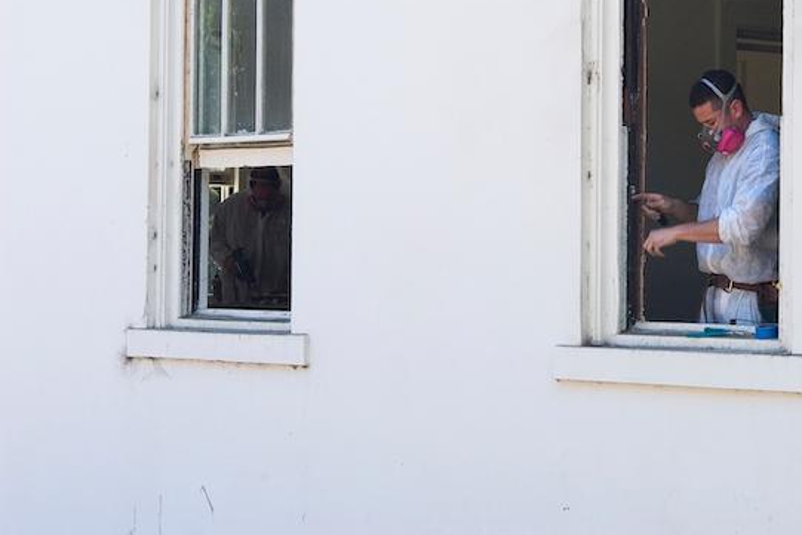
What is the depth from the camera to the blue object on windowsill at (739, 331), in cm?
1357.0
